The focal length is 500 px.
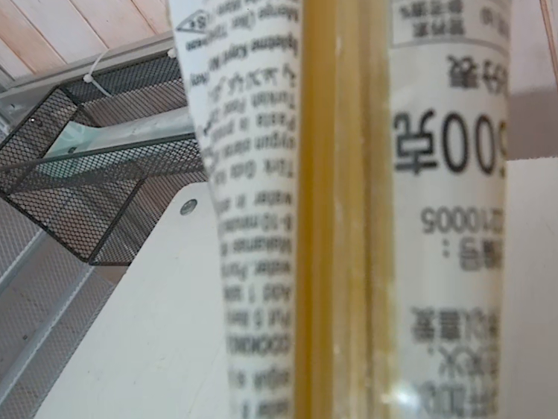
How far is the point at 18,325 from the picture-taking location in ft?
2.055

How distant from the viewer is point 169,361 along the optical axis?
0.805ft

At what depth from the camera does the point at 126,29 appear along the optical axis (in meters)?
0.482

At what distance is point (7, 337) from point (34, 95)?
256 millimetres

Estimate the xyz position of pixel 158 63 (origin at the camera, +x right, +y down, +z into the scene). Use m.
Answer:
(-0.100, -0.117, 0.428)

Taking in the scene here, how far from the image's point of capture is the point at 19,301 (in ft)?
2.062

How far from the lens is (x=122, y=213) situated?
1.832 ft

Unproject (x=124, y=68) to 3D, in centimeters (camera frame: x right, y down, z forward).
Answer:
(-13.3, -11.8, 45.3)

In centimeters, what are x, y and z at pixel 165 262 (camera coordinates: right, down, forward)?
(-6.1, 2.5, 29.5)

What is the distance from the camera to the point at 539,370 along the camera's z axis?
0.152 metres

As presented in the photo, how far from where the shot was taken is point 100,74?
0.474 metres

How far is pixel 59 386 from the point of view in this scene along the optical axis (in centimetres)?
27.9

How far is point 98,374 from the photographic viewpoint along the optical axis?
10.49 inches
